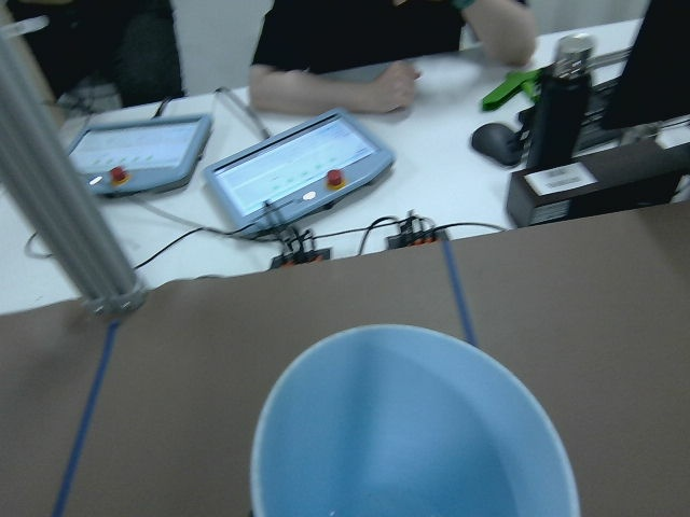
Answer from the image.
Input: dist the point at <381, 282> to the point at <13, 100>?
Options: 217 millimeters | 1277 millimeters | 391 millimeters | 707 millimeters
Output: 391 millimeters
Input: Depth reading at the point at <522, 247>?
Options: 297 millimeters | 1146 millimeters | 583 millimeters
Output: 583 millimeters
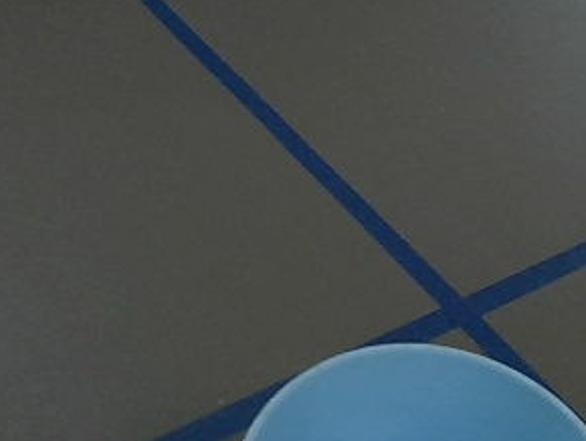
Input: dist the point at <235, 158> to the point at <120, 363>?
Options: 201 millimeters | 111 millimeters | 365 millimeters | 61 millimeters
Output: 111 millimeters
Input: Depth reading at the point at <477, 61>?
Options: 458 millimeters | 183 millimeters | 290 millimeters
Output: 458 millimeters
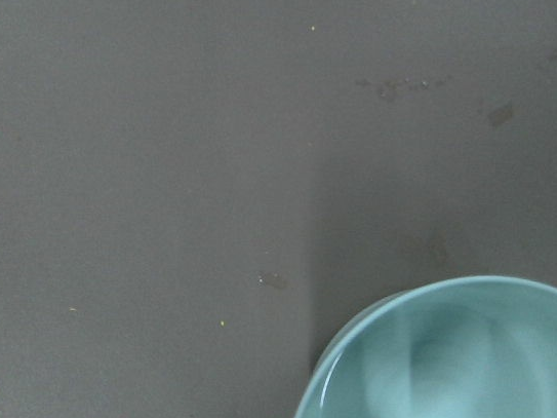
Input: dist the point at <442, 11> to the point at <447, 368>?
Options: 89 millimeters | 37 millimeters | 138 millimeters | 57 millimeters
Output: 138 millimeters
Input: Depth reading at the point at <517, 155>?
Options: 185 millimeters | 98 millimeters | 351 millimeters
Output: 185 millimeters
